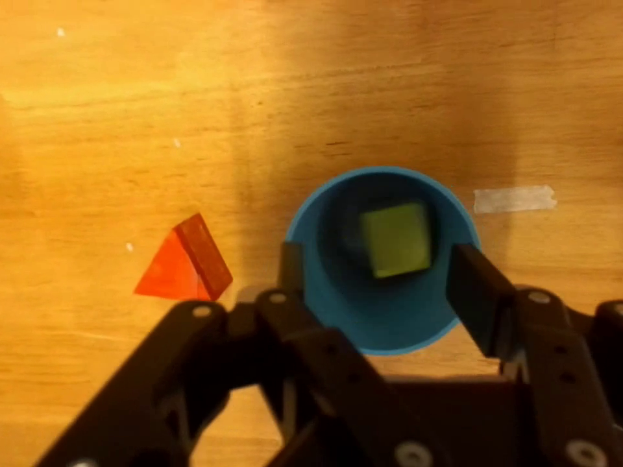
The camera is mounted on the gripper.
Looking at this photo, what's the depth of the yellow cube @ 398,240? Answer in a sentence.
The depth of the yellow cube @ 398,240 is 251mm.
Check if the point at 74,140 is closer to camera than the point at 596,85.
no
How far apart, point to point, are the yellow cube @ 398,240 and the point at 596,85? Answer in a sentence.
The estimated distance from the point at 596,85 to the yellow cube @ 398,240 is 124mm.
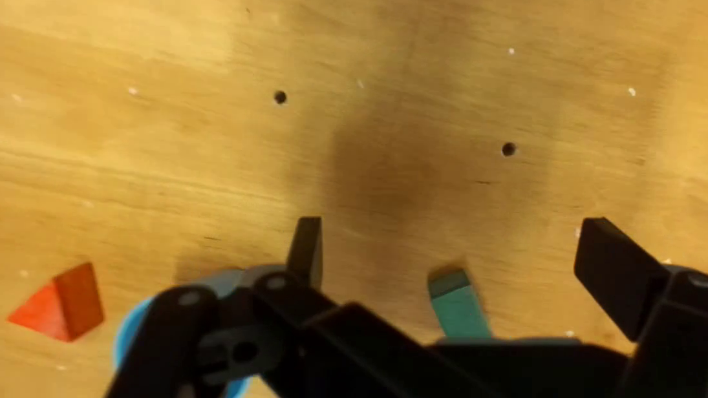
Looking at this photo, what's the depth of the point at 341,67? Answer in a sentence.
The depth of the point at 341,67 is 323mm.
How far apart, point to point, are the point at 658,19 and the point at 341,67? Answer in a sentence.
The estimated distance from the point at 341,67 to the point at 658,19 is 208mm.
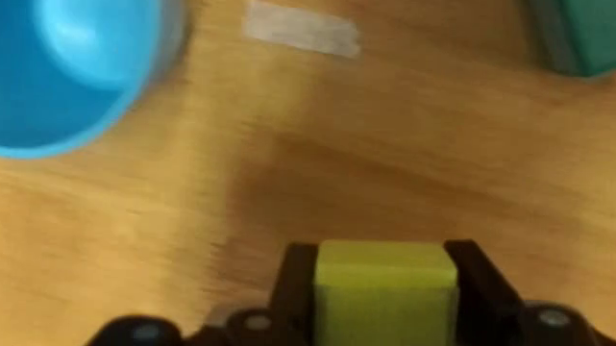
Looking at this photo, what's the depth of the point at 147,228? Answer in a sentence.
The depth of the point at 147,228 is 274mm.
How far apart, point to point, are the point at 15,18 and the point at 441,206? Answer in a sentence.
The estimated distance from the point at 441,206 to the point at 15,18 is 166mm.
